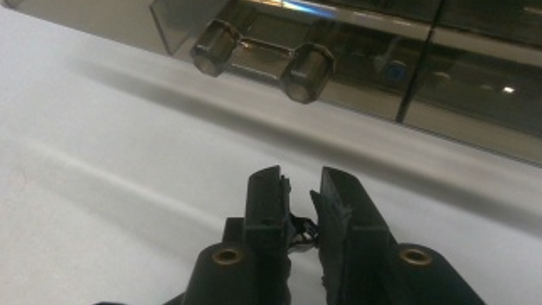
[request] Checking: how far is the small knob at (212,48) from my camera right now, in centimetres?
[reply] Roughly 8.9 cm from the viewpoint.
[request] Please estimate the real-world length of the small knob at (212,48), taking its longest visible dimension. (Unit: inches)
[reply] Probably 0.5 in.
